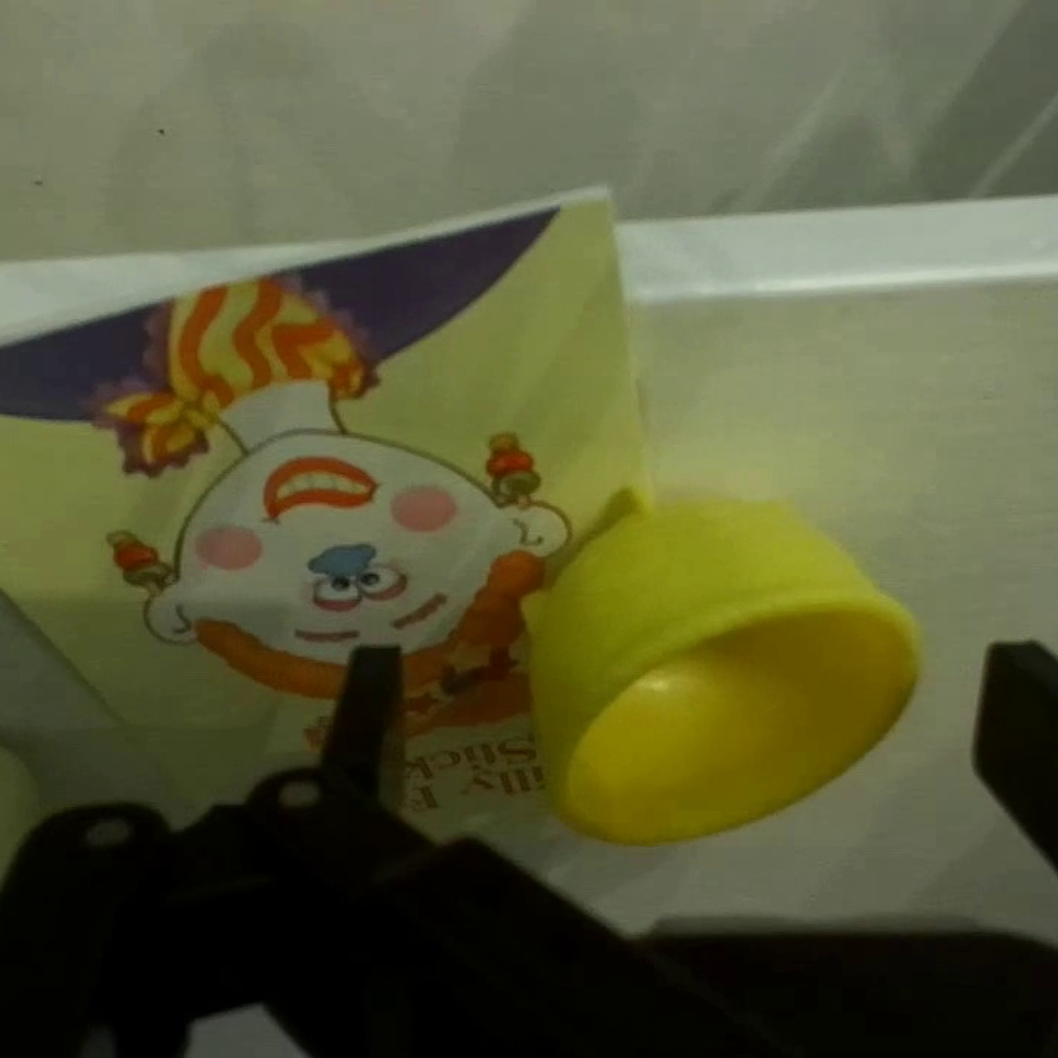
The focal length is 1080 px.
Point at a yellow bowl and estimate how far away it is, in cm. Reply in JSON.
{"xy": [720, 751], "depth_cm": 17.5}
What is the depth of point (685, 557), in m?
0.15
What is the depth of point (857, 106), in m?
0.43
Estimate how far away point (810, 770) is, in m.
0.18
